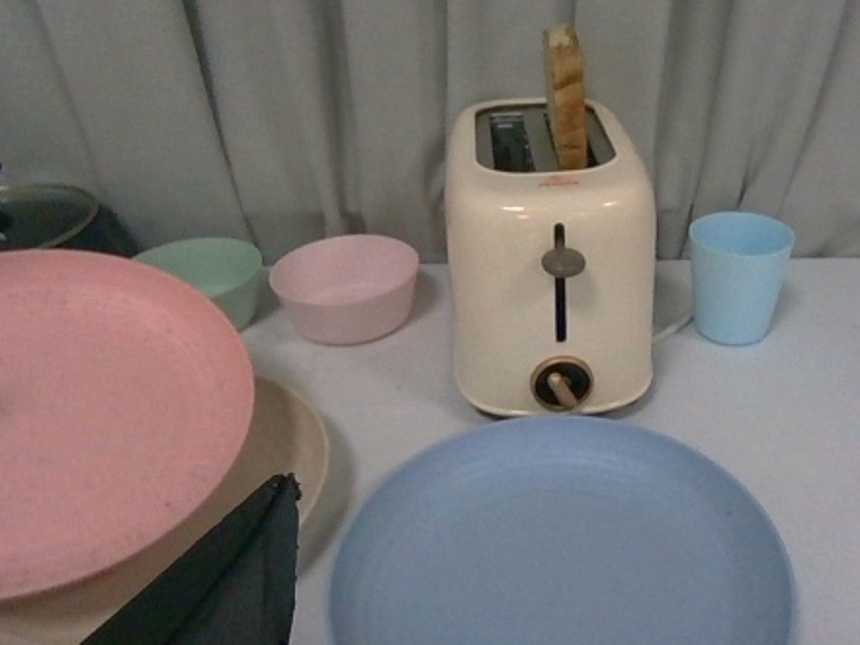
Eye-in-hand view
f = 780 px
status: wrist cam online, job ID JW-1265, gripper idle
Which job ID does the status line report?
The job ID is JW-1265.
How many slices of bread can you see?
Just one
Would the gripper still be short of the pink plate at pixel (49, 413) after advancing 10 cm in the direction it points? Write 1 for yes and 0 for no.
1
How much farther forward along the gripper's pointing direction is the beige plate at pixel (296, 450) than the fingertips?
Close to 29.9 cm.
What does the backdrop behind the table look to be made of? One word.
Fabric
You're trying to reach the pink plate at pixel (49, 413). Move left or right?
Should be left.
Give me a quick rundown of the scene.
A light-coloured tabletop holds a cream toaster with bread sticking out of it, surrounded by pastel plates, bowls and a cup. A grey curtain hangs behind everything. Part of a dark gripper shows at the bottom edge.
